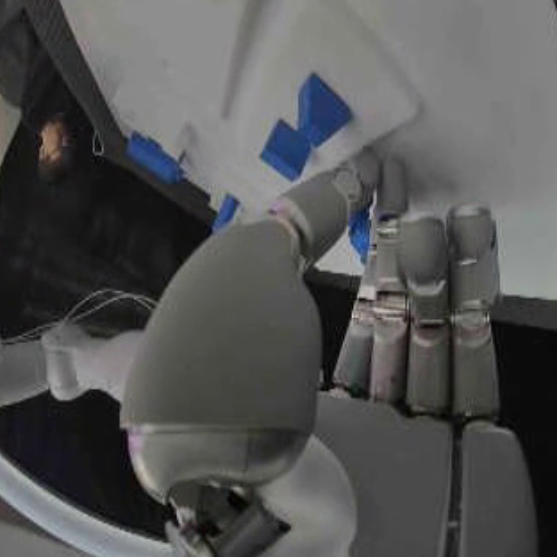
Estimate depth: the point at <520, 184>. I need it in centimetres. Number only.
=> 6.7
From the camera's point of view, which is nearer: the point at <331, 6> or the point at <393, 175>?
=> point at <331, 6>
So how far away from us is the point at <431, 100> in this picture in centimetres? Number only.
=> 6.8
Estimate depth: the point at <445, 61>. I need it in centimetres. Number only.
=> 5.2
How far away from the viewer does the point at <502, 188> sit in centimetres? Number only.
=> 7.6
